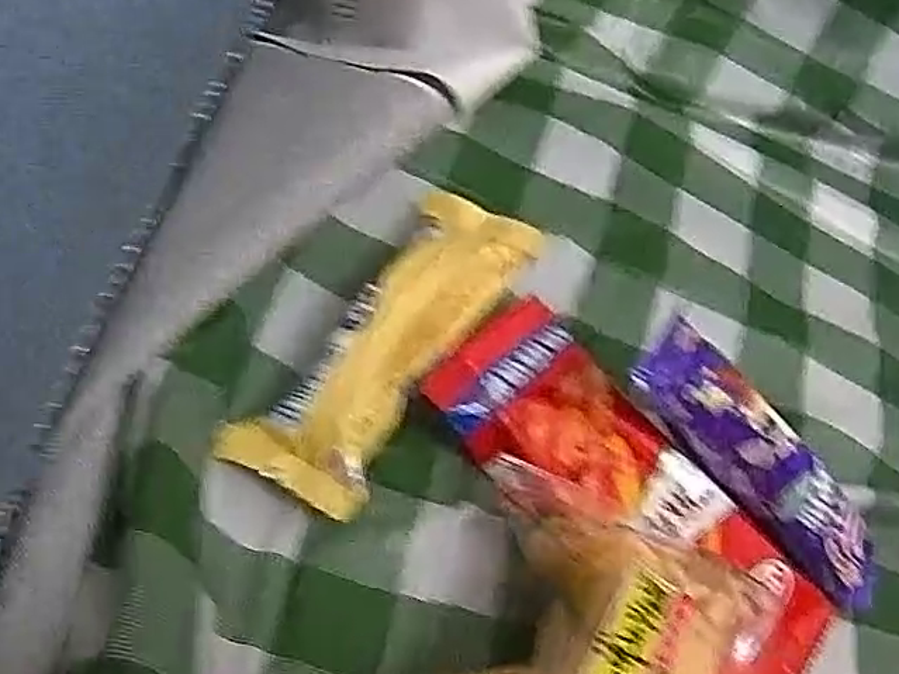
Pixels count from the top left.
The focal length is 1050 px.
<question>Reading the picture like a line of English text, which of the purple bar at (759,456) or the red snack pack would you reach first?
A) the purple bar B) the red snack pack</question>
<answer>B) the red snack pack</answer>
<question>Which side of the red snack pack, left or right in the camera view, faces away from the purple bar at (759,456)?
A) right B) left</question>
<answer>B) left</answer>
